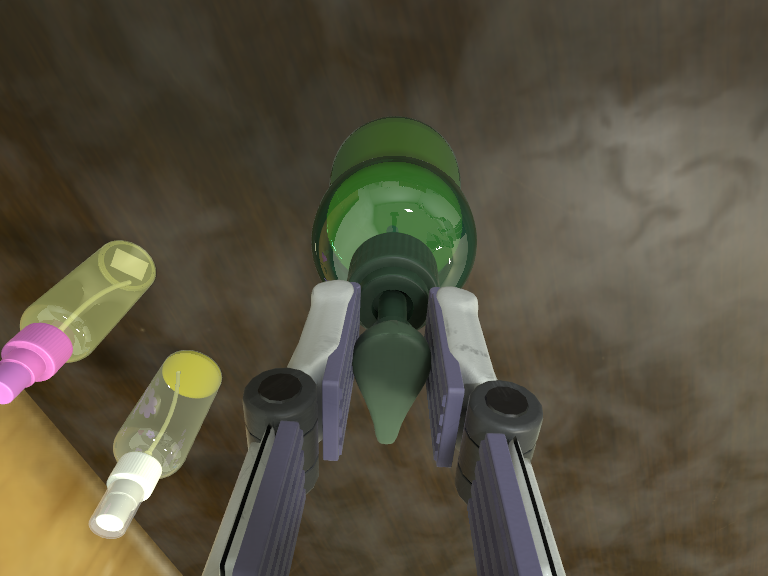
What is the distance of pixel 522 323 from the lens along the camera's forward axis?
1.007ft

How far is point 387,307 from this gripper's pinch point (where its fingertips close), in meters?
0.016

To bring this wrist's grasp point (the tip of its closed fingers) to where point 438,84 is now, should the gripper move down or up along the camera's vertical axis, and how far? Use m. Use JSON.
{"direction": "up", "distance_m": 0.115}

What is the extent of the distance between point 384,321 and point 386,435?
1.52 inches

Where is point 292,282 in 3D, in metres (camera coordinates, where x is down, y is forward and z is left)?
(-0.003, 0.297, 0.054)

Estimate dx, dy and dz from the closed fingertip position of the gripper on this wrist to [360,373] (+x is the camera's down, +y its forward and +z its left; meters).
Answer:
(0.006, -0.005, 0.008)

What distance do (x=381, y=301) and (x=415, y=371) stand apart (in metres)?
0.031

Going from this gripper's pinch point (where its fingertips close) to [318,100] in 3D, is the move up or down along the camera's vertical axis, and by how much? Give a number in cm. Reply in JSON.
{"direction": "up", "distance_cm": 10.9}

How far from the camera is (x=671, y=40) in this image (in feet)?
0.751

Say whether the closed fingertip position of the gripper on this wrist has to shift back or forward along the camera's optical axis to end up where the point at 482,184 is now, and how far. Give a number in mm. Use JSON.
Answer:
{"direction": "forward", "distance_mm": 129}

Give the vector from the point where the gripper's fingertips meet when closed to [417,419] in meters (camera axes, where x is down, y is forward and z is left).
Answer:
(0.075, 0.213, -0.021)

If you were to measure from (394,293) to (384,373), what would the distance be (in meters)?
0.032

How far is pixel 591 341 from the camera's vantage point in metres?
0.312

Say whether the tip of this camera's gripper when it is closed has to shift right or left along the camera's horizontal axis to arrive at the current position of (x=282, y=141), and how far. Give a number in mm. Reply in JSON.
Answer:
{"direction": "left", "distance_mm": 54}

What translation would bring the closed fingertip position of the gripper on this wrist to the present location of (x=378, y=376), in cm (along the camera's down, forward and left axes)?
(0.6, -0.5, 0.4)

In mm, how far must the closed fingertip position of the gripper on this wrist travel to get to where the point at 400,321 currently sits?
8

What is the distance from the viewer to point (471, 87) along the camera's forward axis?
24.1cm

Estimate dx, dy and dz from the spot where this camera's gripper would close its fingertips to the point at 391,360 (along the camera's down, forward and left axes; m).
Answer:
(0.002, -0.007, 0.000)

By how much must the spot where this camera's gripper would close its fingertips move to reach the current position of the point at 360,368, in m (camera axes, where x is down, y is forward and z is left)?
(0.004, -0.006, 0.008)

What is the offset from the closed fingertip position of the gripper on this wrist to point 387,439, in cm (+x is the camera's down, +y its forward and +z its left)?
(2.8, 1.2, 0.1)
